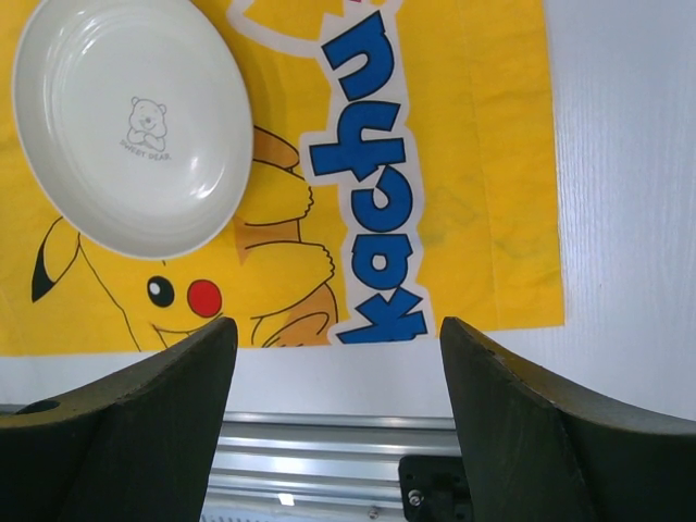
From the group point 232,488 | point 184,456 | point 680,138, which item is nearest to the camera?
point 184,456

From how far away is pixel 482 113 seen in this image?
27.2 centimetres

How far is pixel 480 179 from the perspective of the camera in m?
0.286

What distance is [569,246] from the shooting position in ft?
0.943

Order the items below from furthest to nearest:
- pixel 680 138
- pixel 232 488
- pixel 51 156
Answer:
pixel 232 488 > pixel 51 156 > pixel 680 138

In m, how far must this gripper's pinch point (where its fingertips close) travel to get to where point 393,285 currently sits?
0.180

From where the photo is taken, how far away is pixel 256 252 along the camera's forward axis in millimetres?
341

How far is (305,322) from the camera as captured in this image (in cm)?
35.3

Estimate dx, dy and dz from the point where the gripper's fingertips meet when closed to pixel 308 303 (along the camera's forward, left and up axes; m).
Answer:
(0.198, 0.028, -0.012)

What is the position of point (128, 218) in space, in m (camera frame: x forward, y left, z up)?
(0.350, 0.181, 0.039)

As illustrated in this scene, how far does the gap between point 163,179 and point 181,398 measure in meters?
0.280

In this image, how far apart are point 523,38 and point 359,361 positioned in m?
0.257

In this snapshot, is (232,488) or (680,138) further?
(232,488)

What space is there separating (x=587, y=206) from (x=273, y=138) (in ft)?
0.722

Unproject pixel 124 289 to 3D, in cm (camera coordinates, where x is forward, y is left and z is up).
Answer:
(38.5, 20.3, -2.3)

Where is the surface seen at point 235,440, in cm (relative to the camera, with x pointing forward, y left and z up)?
(41.7, 11.0, -17.3)

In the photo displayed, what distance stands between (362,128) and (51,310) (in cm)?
35.3

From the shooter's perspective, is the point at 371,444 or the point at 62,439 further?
the point at 371,444

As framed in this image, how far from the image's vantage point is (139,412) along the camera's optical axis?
78mm

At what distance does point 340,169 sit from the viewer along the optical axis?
30.4 cm

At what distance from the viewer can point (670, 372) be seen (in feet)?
0.982

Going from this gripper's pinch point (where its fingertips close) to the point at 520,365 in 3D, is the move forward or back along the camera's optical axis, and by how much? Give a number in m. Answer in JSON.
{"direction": "back", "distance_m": 0.049}

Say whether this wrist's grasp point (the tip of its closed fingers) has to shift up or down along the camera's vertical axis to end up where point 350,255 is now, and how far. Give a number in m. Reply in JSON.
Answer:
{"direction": "up", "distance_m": 0.028}

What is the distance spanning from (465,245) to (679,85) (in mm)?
153

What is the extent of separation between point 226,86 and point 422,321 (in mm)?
223

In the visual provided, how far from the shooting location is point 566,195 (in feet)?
0.910

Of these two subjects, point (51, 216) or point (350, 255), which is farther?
point (51, 216)
